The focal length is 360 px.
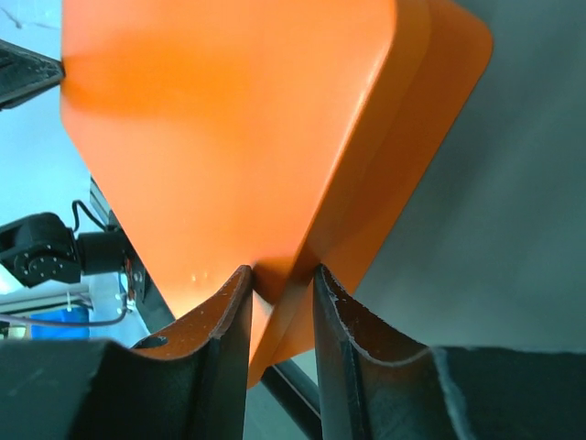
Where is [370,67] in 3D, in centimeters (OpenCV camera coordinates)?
(2.1, -4.1, 9.5)

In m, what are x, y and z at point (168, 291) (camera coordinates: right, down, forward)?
(-0.076, 0.041, 0.219)

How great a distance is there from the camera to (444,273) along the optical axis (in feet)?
0.526

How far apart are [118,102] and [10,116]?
0.586m

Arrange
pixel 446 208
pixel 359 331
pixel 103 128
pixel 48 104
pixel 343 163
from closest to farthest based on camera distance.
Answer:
pixel 359 331 → pixel 343 163 → pixel 446 208 → pixel 103 128 → pixel 48 104

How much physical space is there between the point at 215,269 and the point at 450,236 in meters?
0.108

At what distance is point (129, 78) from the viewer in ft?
0.719

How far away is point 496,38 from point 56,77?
0.341m

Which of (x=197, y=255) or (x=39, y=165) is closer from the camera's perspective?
(x=197, y=255)

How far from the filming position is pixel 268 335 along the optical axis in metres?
0.152

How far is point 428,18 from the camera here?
0.098m

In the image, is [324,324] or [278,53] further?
[278,53]

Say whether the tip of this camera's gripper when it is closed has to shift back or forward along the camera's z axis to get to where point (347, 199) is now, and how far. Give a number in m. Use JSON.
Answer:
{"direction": "back", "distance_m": 0.025}

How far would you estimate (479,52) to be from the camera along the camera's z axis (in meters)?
0.130

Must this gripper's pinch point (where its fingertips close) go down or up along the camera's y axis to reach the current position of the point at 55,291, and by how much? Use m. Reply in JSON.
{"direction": "down", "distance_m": 0.136}

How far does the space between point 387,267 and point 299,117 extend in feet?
0.329

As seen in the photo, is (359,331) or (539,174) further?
(539,174)

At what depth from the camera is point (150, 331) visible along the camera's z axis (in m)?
0.484

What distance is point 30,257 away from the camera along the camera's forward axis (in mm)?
441

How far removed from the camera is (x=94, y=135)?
0.283 metres

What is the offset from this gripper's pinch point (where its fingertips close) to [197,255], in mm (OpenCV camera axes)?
(-46, -4, 36)

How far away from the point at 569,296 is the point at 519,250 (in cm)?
2.2

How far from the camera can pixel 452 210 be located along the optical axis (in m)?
0.155

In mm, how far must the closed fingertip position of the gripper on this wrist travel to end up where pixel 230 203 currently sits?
38

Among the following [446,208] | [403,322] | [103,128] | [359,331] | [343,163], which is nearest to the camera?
[359,331]

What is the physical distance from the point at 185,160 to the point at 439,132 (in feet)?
0.393

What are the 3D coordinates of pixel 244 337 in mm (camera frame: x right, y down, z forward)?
(-10, 25, 77)
